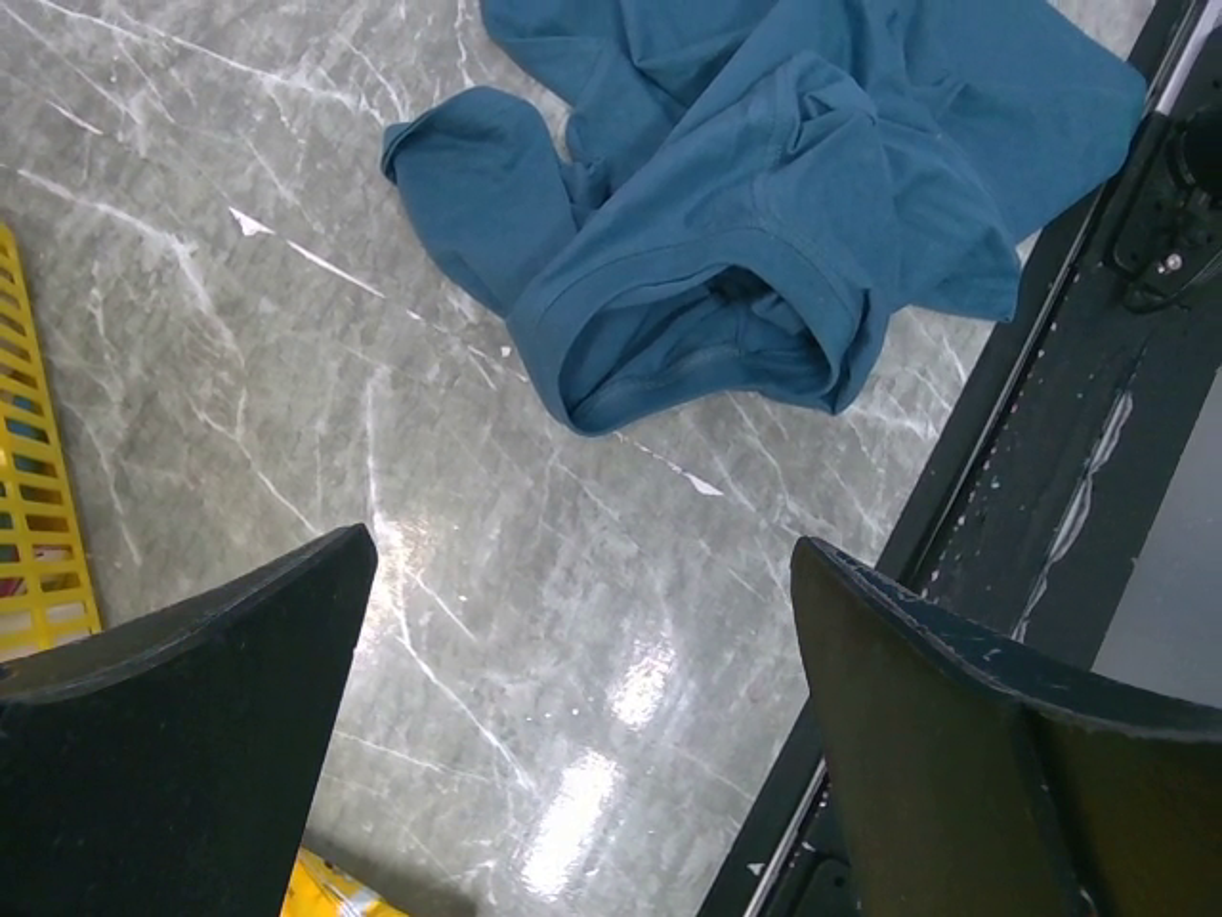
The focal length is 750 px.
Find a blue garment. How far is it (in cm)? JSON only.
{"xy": [791, 170], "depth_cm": 33.8}
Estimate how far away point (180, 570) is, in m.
0.40
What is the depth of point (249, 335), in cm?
41.8
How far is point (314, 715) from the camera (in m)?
0.12
